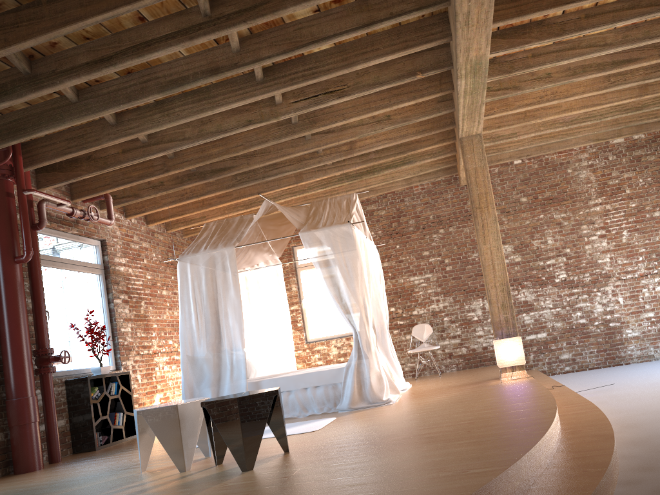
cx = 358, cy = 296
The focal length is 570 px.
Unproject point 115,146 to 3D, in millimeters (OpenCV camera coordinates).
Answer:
(-2776, -1712, 6488)

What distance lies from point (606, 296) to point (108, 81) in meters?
7.87

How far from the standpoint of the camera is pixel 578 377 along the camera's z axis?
8.61 m

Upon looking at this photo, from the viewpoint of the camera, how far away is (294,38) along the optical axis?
4913 mm

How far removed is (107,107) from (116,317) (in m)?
3.39

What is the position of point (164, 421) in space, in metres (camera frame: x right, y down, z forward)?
(-1.41, 0.91, 4.14)

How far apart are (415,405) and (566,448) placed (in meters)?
2.32

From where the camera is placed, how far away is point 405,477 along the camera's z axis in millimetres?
2873

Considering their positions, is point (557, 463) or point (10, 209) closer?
point (557, 463)

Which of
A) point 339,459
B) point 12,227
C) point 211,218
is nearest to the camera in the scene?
point 339,459

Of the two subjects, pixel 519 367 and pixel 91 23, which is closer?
pixel 91 23

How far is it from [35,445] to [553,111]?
7.49 metres

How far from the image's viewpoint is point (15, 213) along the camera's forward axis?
19.1 feet

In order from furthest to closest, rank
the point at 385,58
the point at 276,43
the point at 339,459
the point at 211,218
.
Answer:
the point at 211,218 → the point at 385,58 → the point at 276,43 → the point at 339,459

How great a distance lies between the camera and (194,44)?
450 centimetres

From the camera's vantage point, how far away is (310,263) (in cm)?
1039

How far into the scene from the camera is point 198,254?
6900 mm

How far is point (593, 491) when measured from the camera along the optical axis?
270 cm

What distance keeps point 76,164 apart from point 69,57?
2172 millimetres

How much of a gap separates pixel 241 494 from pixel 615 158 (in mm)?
8711

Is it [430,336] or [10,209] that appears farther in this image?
[430,336]

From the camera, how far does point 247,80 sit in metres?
5.61

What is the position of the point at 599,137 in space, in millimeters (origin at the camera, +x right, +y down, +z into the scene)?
(4006, -2647, 9460)
